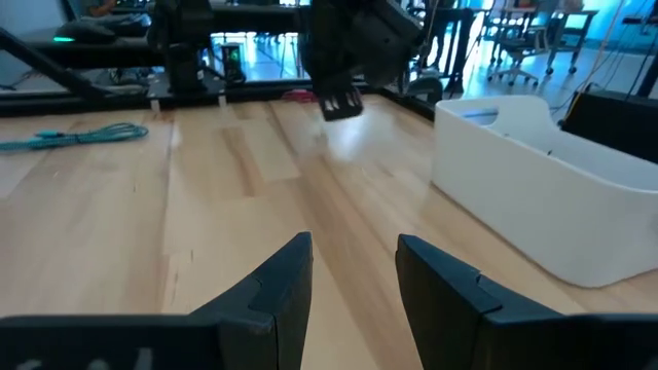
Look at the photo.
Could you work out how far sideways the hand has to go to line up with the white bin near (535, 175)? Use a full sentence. The lateral offset of the white bin from the gripper fingertips is 137 mm right.
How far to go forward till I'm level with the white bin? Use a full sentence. The remaining forward travel before the fingers are even with the white bin is 127 mm.
